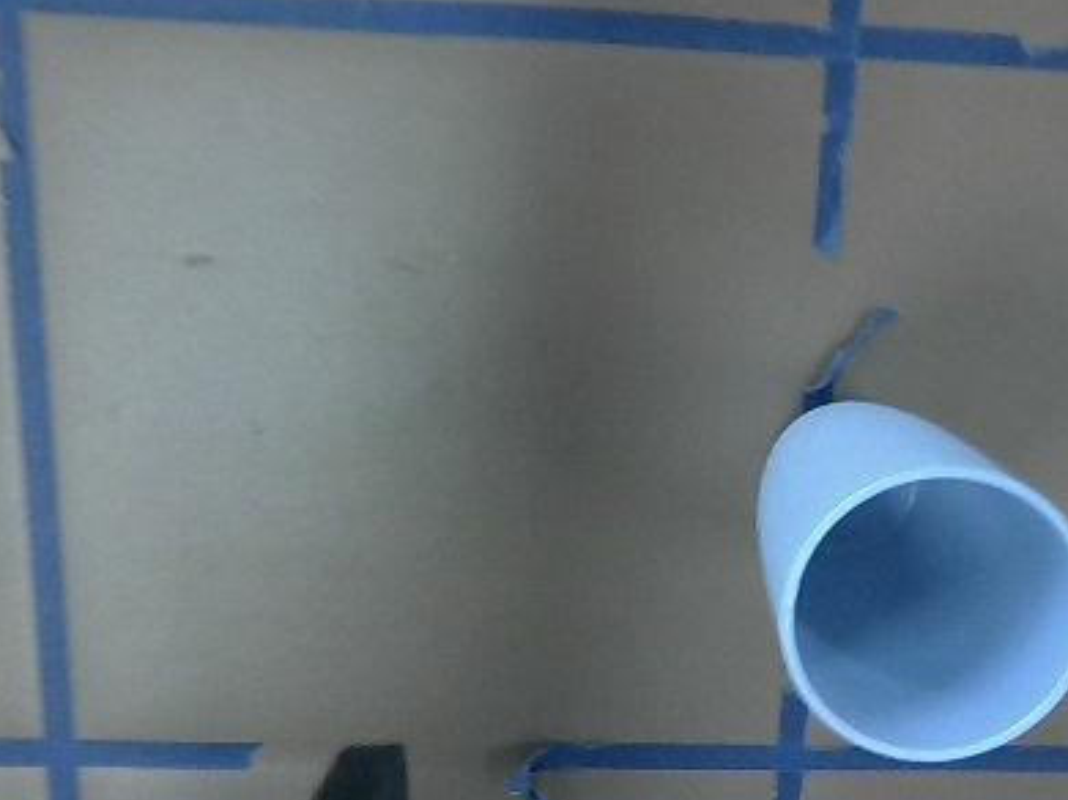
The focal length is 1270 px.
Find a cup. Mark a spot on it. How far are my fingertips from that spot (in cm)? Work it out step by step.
Where the fingertips would meet: at (784, 778), depth ≈ 16.0 cm
Cup: at (932, 590), depth ≈ 38.2 cm
Forward = object depth - fingertip depth = 38.2 - 16.0 = 22.2 cm
Right of the fingertips ≈ 6.2 cm
Down from the fingertips ≈ 2.3 cm
Straight-line distance = √(forward² + right² + down²) = √(22.2² + 6.2² + 2.3²) = 23.2 cm
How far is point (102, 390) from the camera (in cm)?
38.6
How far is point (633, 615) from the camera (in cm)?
41.6
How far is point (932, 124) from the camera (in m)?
0.387
